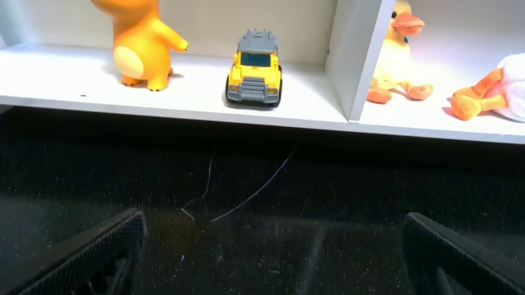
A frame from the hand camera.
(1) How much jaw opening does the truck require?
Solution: It measures about 5.4 cm.
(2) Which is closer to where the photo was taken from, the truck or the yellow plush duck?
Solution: Should be the truck.
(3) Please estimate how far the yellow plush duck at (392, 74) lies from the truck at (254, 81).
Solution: About 18.1 cm apart.
